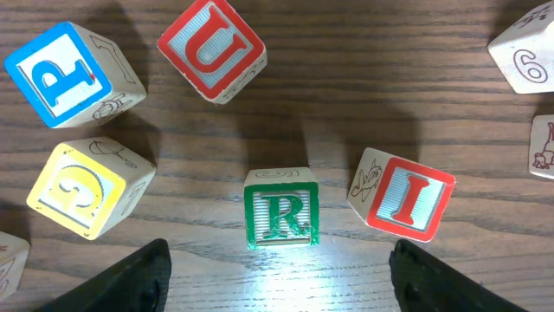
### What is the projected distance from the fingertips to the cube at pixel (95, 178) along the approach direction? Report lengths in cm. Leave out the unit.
2.2

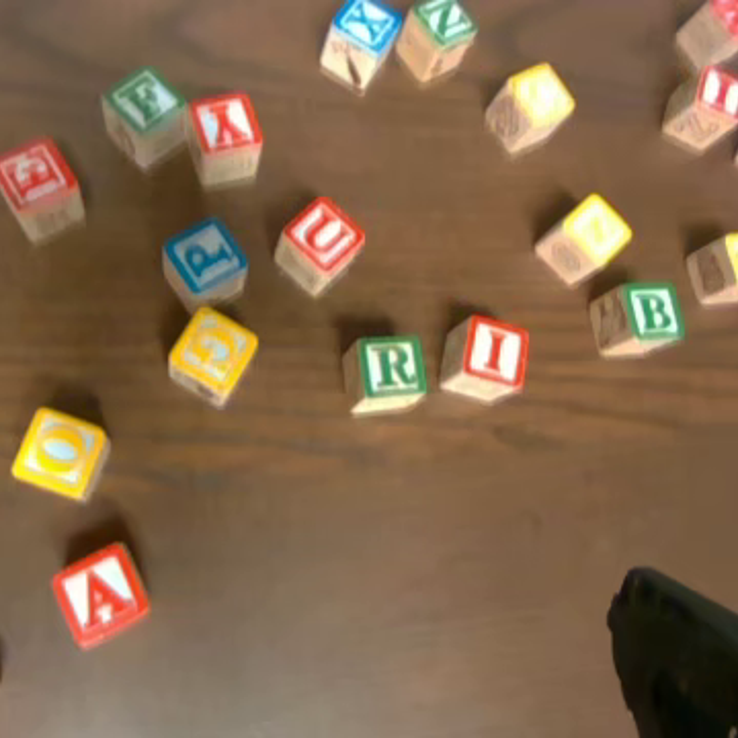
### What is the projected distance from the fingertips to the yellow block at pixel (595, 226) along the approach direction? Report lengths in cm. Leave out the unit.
26.8

